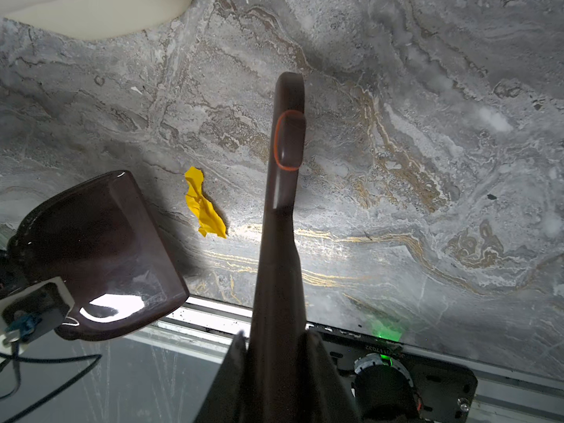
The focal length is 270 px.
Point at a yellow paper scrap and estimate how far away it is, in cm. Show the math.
Position in the image: (211, 223)
Endpoints: (187, 171), (214, 233)
Size in pixels = sqrt((214 - 187)**2 + (233 - 171)**2) = 68 px
Physical size ~ 7.9 cm
Distance = focal length * physical size / size in pixels = 270 * 7.9 / 68 = 31.4 cm
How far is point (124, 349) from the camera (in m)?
0.403
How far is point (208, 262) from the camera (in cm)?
34.5
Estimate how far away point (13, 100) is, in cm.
35.4
